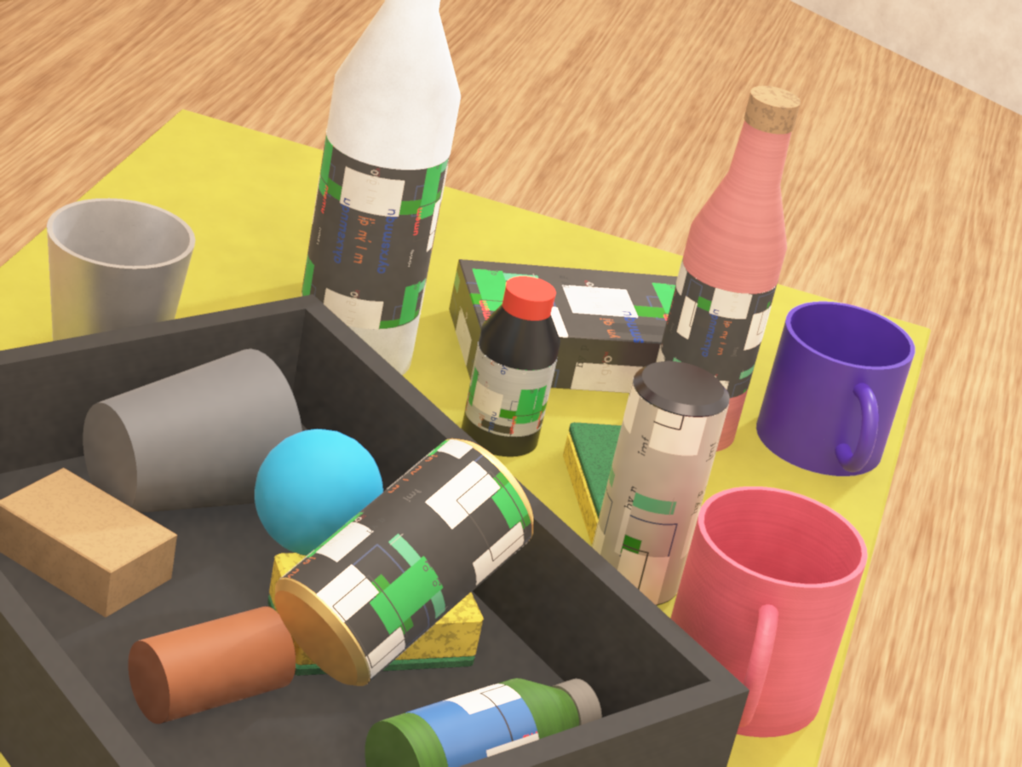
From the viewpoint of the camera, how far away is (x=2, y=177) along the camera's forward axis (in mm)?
3279

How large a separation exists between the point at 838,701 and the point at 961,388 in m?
0.83

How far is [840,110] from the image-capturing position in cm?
409.7

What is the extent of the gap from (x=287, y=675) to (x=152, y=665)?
7.0cm

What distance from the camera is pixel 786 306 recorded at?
5.283ft

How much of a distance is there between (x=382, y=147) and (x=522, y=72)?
2.68 metres

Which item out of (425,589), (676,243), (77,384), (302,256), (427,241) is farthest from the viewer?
(676,243)

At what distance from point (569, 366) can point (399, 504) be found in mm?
362

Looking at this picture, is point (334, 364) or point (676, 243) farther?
point (676, 243)

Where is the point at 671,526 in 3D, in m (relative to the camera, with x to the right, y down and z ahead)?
(0.087, 0.078, 1.228)

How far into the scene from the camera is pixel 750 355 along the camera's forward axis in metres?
1.39

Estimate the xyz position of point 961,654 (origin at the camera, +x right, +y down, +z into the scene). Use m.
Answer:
(0.537, 0.322, 2.689)

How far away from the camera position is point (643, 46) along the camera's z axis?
4.19 m

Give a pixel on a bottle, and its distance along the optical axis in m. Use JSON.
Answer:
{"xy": [513, 370], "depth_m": 1.338}

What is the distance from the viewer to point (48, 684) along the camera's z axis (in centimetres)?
100.4

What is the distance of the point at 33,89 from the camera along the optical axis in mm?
3551

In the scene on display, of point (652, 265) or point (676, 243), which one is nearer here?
point (652, 265)

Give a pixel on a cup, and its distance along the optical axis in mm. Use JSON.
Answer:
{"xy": [112, 287], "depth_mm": 1276}

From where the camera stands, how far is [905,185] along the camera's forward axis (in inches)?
151.93
